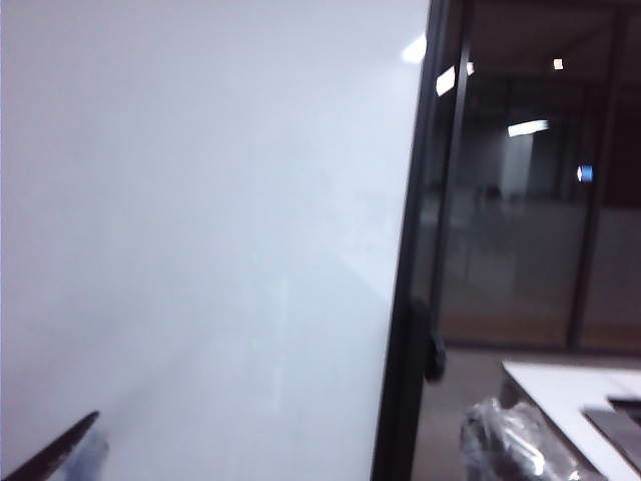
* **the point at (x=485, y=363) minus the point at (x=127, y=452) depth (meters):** 2.6
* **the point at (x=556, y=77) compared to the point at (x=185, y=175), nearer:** point at (x=185, y=175)
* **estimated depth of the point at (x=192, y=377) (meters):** 0.4
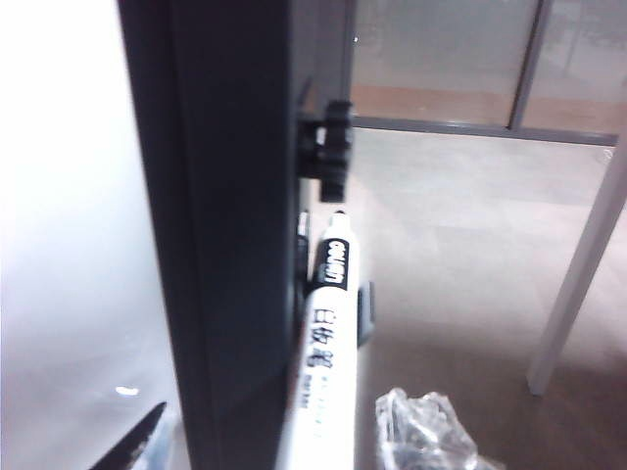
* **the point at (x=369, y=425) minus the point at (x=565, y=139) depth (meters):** -1.5
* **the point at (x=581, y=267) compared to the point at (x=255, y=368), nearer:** point at (x=255, y=368)
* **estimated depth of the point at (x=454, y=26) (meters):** 2.4
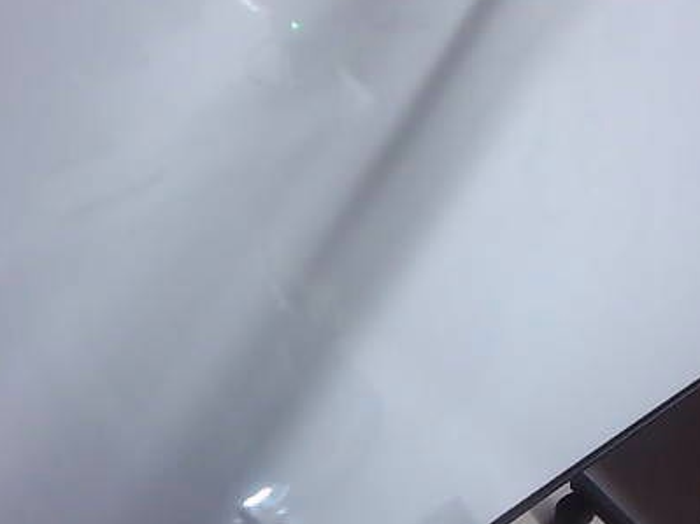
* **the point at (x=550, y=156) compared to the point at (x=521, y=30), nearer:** point at (x=521, y=30)
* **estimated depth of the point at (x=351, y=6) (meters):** 0.3
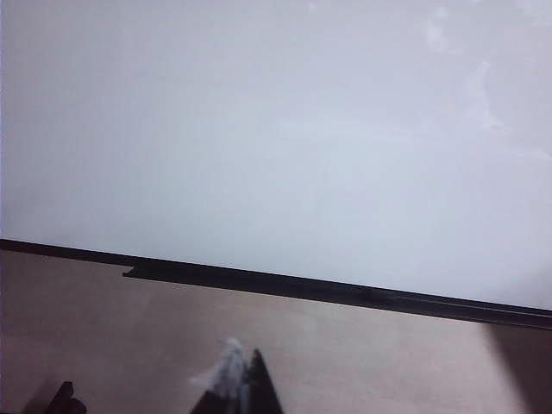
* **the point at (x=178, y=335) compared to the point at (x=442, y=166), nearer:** point at (x=442, y=166)
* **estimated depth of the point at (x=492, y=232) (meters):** 0.5
